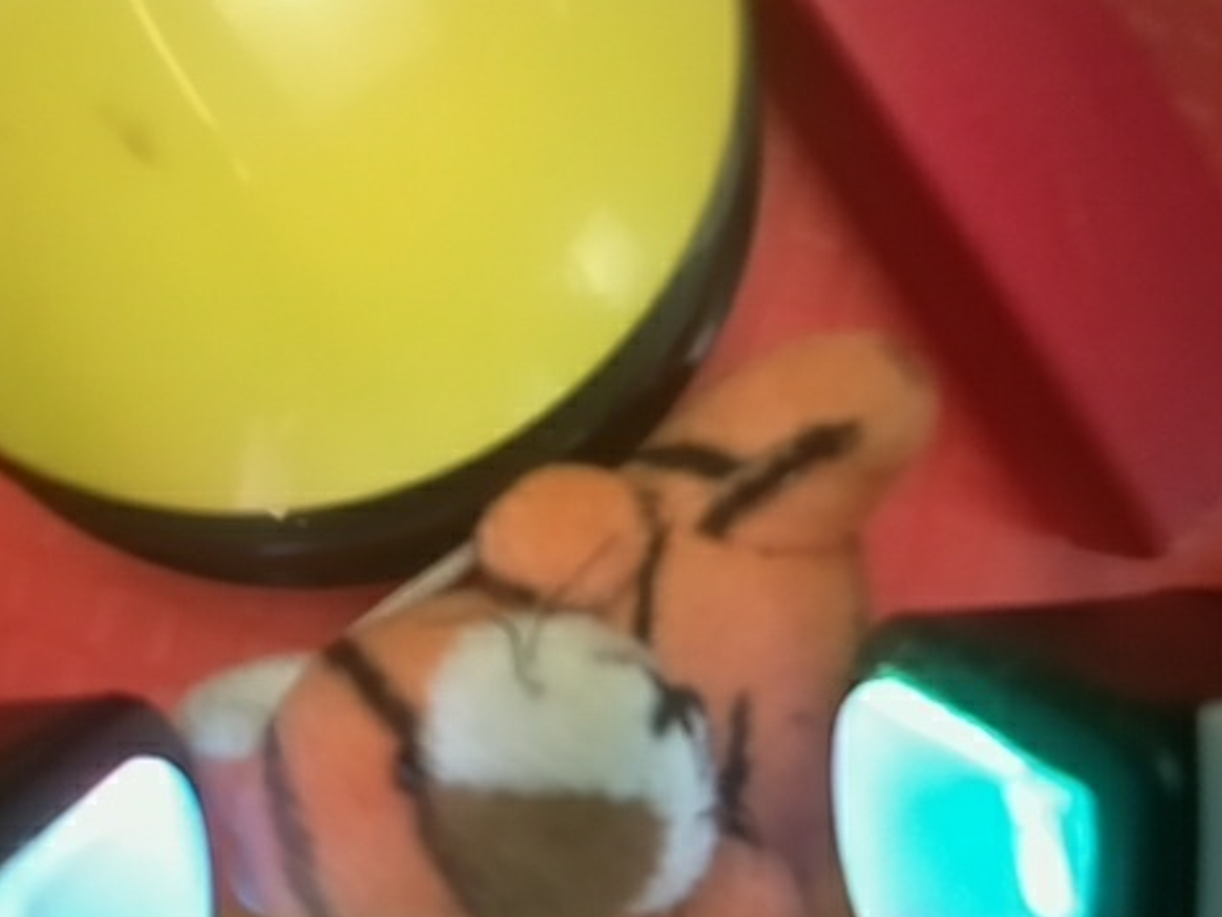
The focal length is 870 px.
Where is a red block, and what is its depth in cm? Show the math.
Location: (1003, 147)
Edges: (853, 221), (1130, 39)
Size in the image = sqrt((1130 - 853)**2 + (221 - 39)**2) = 331 px
Physical size ~ 3.2 cm
Depth = focal length * physical size / size in the image = 870 * 3.2 / 331 = 8.4 cm
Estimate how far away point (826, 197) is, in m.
0.091
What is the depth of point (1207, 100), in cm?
9.6
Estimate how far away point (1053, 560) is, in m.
0.091
